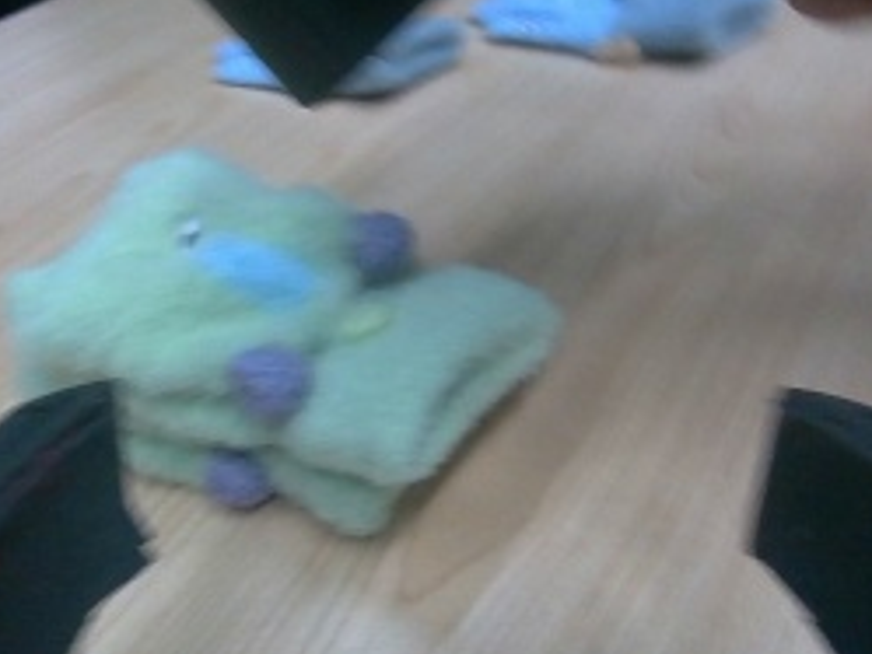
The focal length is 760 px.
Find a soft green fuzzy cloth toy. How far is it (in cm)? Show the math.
Location: (313, 361)
Endpoints: (214, 496), (323, 193)
Size in pixels = √((323 − 214)² + (496 − 193)²) = 322 px
Real size ≈ 7.7 cm
Depth = focal length × real size ÷ size in pixels = 760 × 7.7 ÷ 322 = 18.2 cm
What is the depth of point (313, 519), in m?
0.170
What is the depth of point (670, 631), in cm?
13.9
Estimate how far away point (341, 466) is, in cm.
16.1
